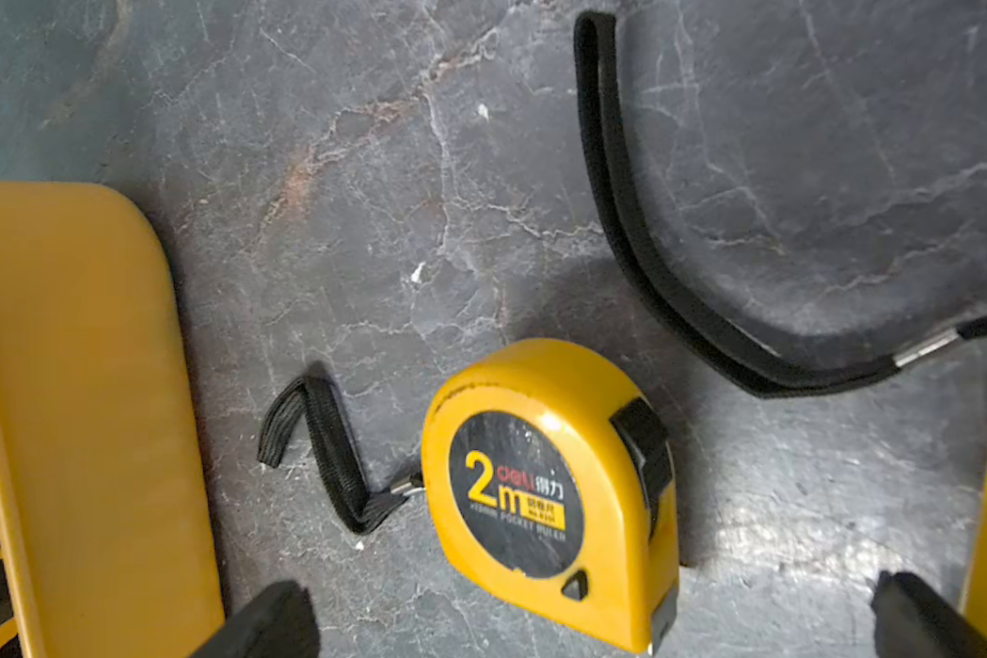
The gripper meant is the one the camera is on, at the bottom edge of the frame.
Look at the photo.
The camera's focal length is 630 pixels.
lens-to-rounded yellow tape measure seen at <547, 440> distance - 5.0 in
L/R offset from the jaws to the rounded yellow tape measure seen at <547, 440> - Left 0.4 in
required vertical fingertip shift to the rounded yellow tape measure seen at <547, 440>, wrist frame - Up 0.1 in
